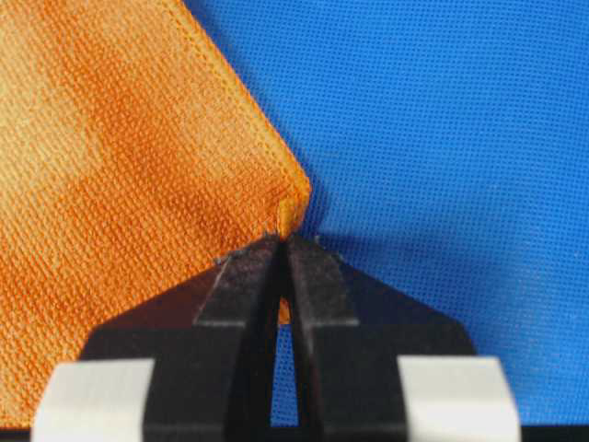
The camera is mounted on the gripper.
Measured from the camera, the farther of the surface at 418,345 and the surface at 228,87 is the surface at 228,87.
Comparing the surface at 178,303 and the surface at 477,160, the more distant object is the surface at 477,160.
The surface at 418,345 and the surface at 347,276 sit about 0.038 metres from each other.
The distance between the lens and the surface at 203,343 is 0.083 metres.
